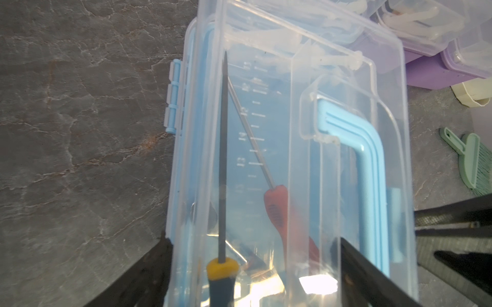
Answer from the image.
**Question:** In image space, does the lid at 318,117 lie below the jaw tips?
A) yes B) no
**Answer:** B

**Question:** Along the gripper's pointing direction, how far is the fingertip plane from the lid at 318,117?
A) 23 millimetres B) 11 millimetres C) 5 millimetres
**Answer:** A

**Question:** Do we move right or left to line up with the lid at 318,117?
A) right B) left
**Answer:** A

